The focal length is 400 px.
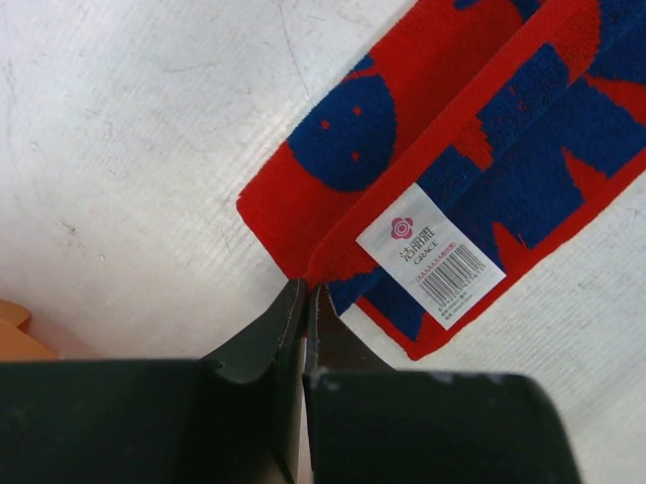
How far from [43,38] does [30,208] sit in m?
0.088

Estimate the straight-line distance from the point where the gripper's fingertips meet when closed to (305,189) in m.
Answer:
0.067

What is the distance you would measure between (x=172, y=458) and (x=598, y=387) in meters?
0.264

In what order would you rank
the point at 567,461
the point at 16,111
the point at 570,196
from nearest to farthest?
the point at 567,461 < the point at 570,196 < the point at 16,111

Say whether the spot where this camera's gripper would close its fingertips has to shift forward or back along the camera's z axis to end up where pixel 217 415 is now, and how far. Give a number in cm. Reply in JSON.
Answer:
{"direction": "back", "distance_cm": 10.8}

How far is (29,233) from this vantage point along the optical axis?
0.719ft

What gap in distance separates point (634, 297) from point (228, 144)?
23.1 cm

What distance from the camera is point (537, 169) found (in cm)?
18.0

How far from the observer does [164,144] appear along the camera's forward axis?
206 mm

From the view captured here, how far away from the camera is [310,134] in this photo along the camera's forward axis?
195 mm

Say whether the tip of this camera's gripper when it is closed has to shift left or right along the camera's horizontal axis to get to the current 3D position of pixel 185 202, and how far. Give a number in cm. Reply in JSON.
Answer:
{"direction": "left", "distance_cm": 6.7}

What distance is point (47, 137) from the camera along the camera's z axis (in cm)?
20.7

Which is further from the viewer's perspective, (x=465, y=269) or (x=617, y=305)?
(x=617, y=305)

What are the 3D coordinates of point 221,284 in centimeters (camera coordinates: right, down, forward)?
(-5.5, 2.1, 22.0)

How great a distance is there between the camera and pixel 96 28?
195 mm

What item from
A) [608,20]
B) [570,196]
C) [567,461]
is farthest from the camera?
[570,196]

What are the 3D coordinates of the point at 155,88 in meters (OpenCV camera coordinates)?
(-0.084, -0.080, 0.200)

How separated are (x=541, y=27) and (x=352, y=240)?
0.105 metres

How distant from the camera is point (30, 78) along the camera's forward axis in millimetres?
201

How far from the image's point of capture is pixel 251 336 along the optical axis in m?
0.093

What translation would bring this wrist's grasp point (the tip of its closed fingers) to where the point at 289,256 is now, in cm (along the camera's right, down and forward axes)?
(-1.1, -1.2, 5.5)

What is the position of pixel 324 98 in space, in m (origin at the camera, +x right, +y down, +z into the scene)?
(0.002, -0.073, 0.195)

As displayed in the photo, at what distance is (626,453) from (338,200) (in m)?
0.226

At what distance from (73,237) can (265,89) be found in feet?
0.441

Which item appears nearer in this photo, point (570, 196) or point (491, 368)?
point (570, 196)

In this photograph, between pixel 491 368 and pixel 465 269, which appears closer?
pixel 465 269

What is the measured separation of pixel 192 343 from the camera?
0.229m
